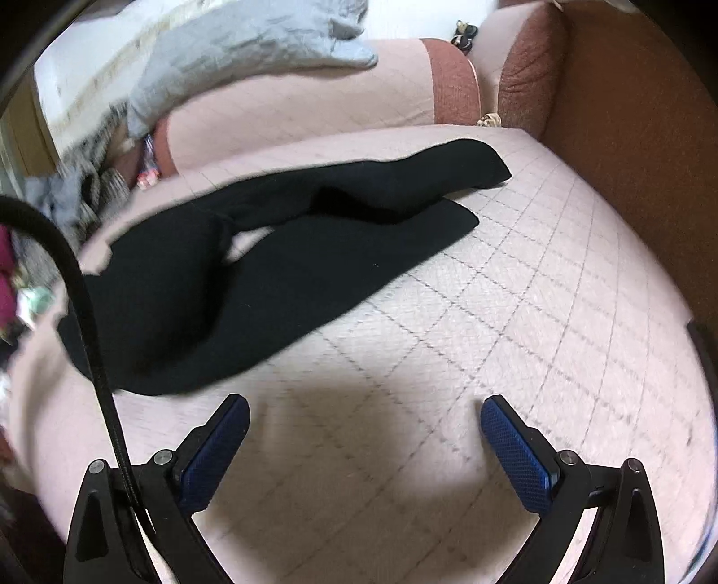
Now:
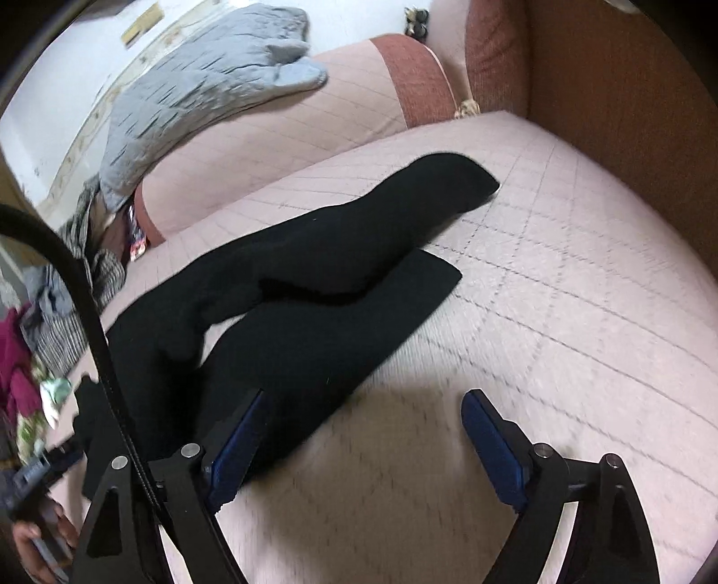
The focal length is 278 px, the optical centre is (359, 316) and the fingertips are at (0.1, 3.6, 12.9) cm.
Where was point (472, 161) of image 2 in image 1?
[495, 152]
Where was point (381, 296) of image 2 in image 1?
[417, 222]
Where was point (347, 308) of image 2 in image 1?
[388, 227]
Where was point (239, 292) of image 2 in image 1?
[279, 205]
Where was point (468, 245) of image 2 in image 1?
[482, 209]
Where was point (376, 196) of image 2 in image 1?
[419, 157]
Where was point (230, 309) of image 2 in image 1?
[265, 220]
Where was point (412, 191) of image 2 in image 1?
[447, 160]
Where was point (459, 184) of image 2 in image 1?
[485, 164]
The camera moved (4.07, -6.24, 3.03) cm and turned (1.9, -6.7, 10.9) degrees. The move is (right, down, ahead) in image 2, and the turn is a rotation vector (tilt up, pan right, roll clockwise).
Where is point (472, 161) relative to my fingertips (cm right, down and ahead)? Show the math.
Match in image 1: (495, 152)
Lens distortion: too large to triangulate
Estimated depth: about 17.9 cm
Right of the camera: about 8.8 cm
Down from the camera: about -12.1 cm
Offset = (right, down, depth) - fingertips = (8.8, -12.1, 17.9) - (0.1, 3.6, 12.9) = (8.7, -15.7, 5.0) cm
Between the fingers? no
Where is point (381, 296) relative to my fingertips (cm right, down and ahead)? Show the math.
Match in image 1: (417, 222)
Lens distortion: too large to triangulate
Estimated depth: about 16.9 cm
Right of the camera = (x - centre x) * depth / focal length = (381 - 359) * 16.9 / 278 = 1.3 cm
Down from the camera = (y - centre y) * depth / focal length = (296 - 316) * 16.9 / 278 = -1.2 cm
Offset = (right, down, depth) - fingertips = (1.3, -1.2, 16.9) - (0.1, 3.6, 12.9) = (1.2, -4.8, 4.0) cm
Between the fingers? no
